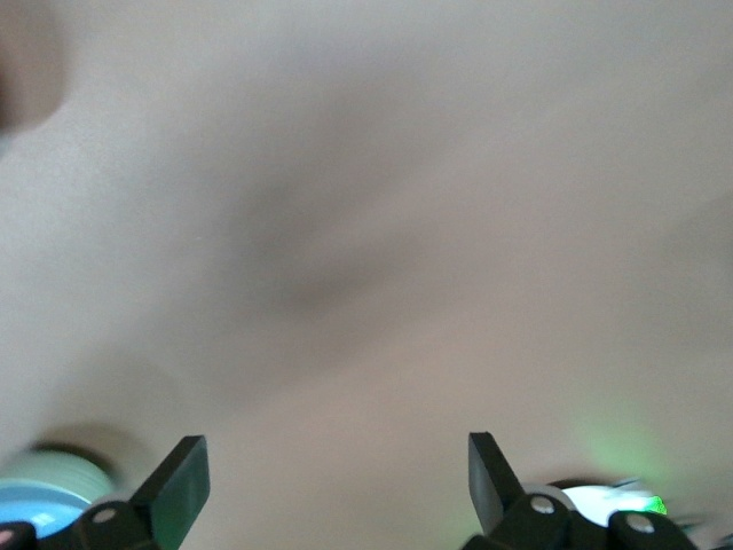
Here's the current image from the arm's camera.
- Please tell me the depth of pixel (652, 392) as seen from the camera.
A) 725mm
B) 456mm
- B
- Please tell me the depth of pixel (619, 125) as seen from the camera.
A) 307mm
B) 796mm
C) 494mm
D) 1281mm
- A
- Please tell me the depth of pixel (275, 407) as seen from the camera.
A) 455mm
B) 265mm
- A
- Please tell me the depth of pixel (480, 124) as seen from the camera.
A) 304mm
B) 593mm
C) 1154mm
D) 2246mm
- A
- Please tell me the depth of pixel (141, 249) as seen from the camera.
A) 351mm
B) 591mm
C) 209mm
- A
- Please tell me the depth of pixel (621, 252) as seen from the camera.
A) 363mm
B) 587mm
- A
- please estimate depth for pixel (675, 272)
A) 672mm
B) 117mm
C) 209mm
D) 375mm
- D
